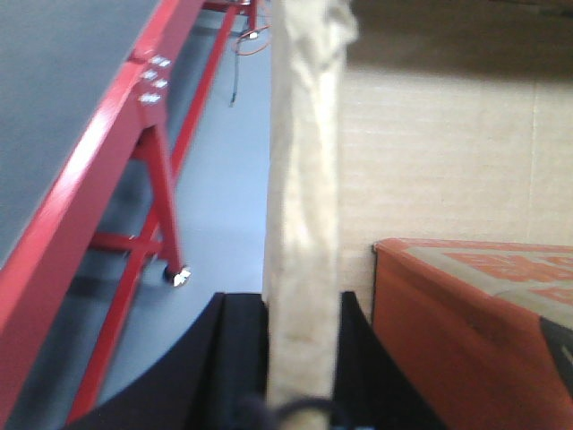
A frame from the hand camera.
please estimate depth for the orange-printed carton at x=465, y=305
Somewhere near 7.8 inches.

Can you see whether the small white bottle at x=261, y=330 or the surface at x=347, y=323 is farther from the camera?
I can't spot any small white bottle.

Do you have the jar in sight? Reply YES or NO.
NO

